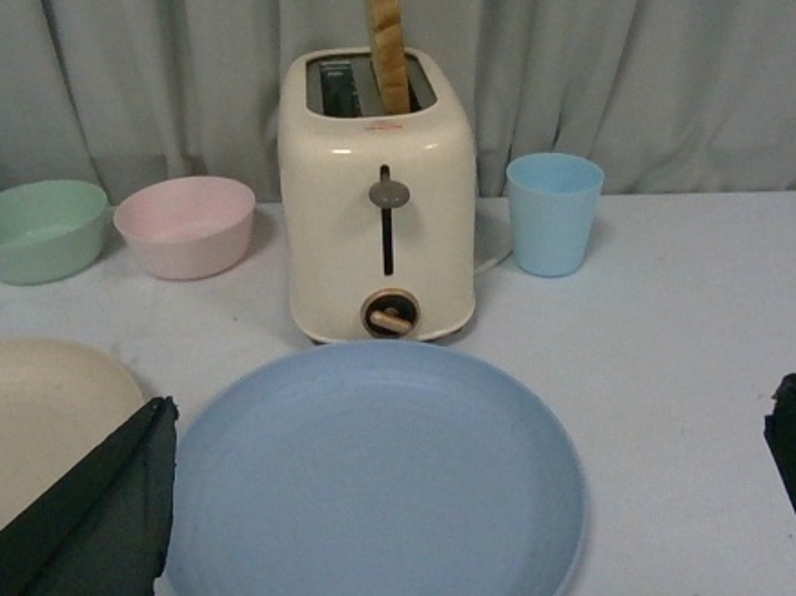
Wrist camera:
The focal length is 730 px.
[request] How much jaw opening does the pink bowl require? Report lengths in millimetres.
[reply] 110
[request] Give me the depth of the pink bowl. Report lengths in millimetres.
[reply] 666
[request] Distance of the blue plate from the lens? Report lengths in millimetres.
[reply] 403
